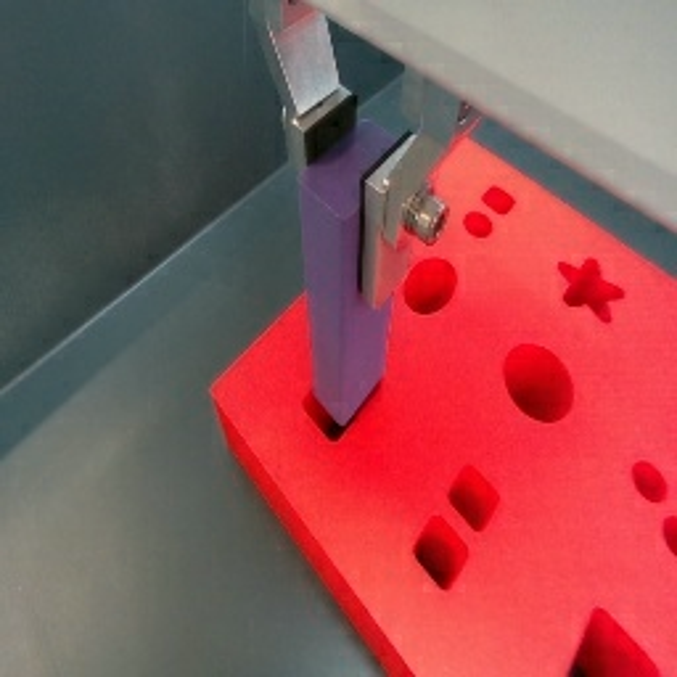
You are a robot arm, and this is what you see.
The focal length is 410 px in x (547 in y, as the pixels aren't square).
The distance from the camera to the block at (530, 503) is 7.2 in.
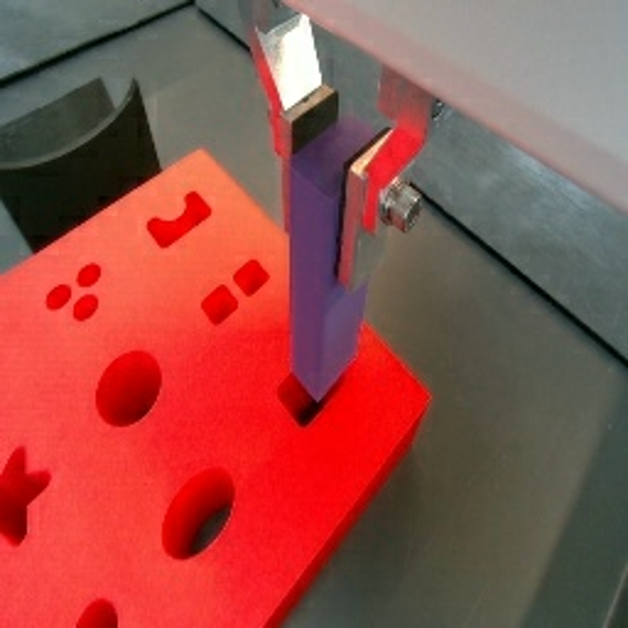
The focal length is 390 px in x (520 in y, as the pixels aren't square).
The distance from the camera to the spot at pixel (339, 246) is 5.2 in.
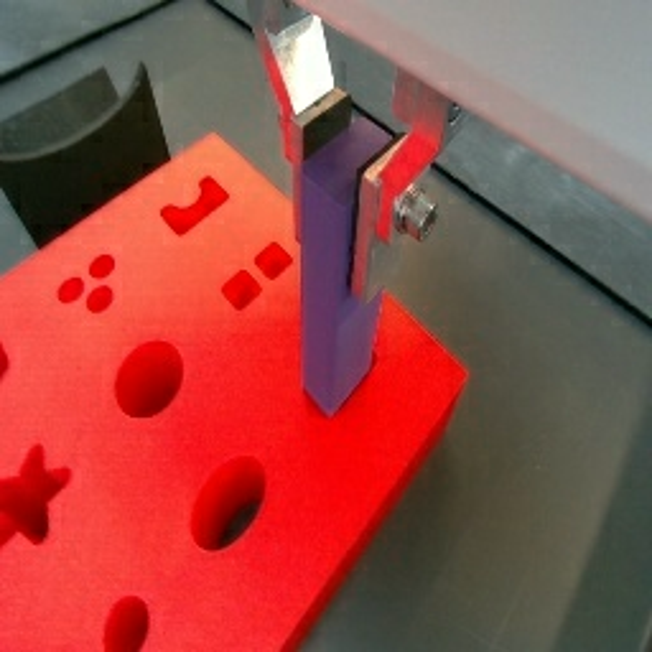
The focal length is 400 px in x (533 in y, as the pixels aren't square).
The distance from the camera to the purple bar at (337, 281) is 5.5 in.
